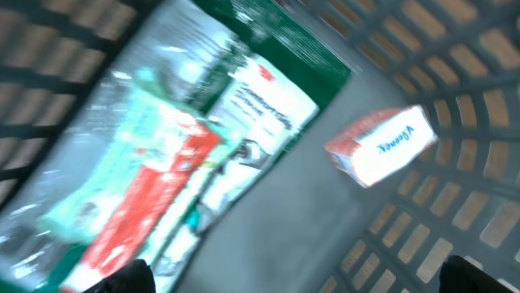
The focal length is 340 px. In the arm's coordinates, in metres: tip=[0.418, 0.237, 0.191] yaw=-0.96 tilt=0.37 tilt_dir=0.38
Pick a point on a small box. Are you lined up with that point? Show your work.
Small box: at (383, 142)
Spot straight below the gripper: (276, 178)
Error right in the image ≈ 0.060 m
Error up in the image ≈ 0.033 m
Image right, in the arm's axes = (cos(yaw), sin(yaw)) = (cos(-0.96), sin(-0.96)) = (0.574, -0.819)
Image up, in the arm's axes = (-sin(yaw), cos(yaw)) = (0.819, 0.574)
Move = error right × image right + error up × image up = 0.060 × (0.574, -0.819) + 0.033 × (0.819, 0.574) = (0.061, -0.030) m
Goal = tip + move = (0.418, 0.237) + (0.061, -0.030) = (0.479, 0.207) m
Length of the move = √(0.061² + (-0.030)²) = 0.068 m
Lined up (within 0.02 m)? 0.068 ≥ 0.02, so no
